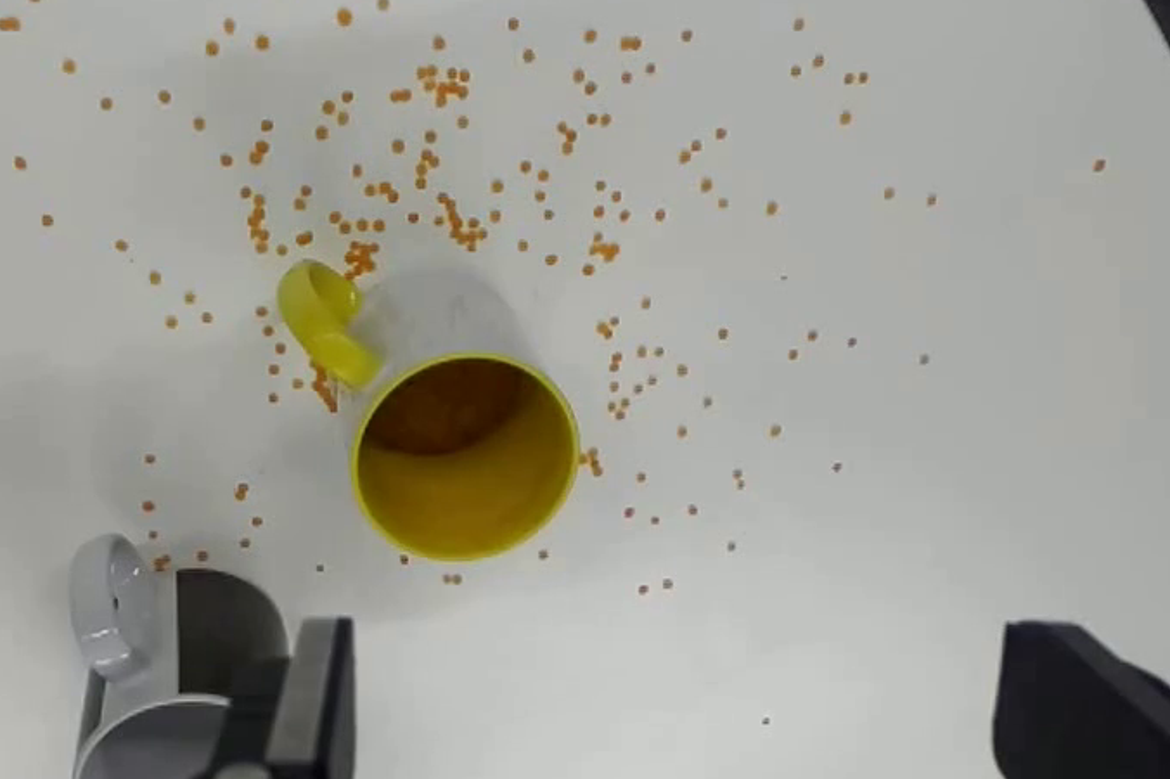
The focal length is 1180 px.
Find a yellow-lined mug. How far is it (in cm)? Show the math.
Pixel: (459, 423)
Opposite edges: (392, 279), (503, 552)
Apparent size = √((503 - 392)² + (552 - 279)²) = 295 px
Actual size ≈ 11.8 cm
Depth = focal length × actual size / apparent size = 1180 × 11.8 / 295 = 47.2 cm
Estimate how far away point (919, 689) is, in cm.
63.3
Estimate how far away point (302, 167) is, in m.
0.452
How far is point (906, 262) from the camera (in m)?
0.518
